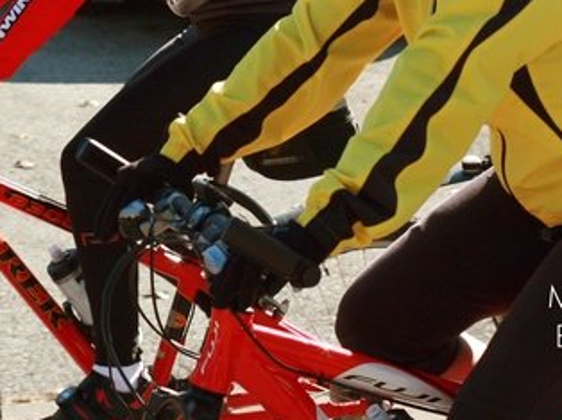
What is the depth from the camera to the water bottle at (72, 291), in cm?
475.0
